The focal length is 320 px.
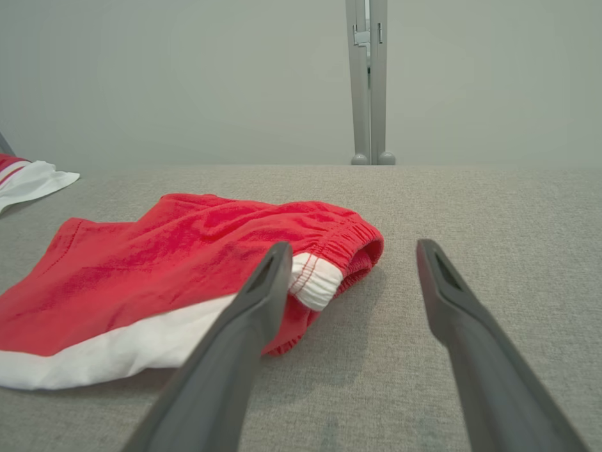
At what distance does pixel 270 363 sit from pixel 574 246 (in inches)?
9.49

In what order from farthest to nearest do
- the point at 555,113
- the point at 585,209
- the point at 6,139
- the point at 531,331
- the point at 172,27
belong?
the point at 6,139, the point at 172,27, the point at 555,113, the point at 585,209, the point at 531,331

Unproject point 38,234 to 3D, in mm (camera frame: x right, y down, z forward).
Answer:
(-265, 8, 346)

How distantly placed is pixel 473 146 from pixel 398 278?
0.55m

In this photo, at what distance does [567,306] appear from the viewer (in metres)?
0.18

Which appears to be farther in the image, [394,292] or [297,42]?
[297,42]

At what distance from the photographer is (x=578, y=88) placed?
1.678 feet

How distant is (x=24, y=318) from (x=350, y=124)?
1.944 feet

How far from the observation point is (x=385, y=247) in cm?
24.3

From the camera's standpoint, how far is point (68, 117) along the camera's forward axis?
31.82 inches

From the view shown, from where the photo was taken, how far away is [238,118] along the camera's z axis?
2.342 ft

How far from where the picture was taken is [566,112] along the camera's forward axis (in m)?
0.54

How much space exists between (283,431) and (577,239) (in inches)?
10.05

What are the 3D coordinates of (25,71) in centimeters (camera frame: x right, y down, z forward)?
(-61.8, -34.9, 75.6)

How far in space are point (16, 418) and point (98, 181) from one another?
13.06 inches

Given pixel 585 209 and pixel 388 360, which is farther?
pixel 585 209

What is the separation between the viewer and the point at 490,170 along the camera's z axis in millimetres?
329

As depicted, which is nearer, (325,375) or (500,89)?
(325,375)

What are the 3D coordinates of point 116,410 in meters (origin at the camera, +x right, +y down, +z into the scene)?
(-0.099, 0.100, 0.180)

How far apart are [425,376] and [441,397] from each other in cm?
1.3

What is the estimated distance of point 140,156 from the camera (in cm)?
83.3

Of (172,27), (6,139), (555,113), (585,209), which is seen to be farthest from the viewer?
(6,139)

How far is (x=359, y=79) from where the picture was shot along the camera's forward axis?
23.97 inches
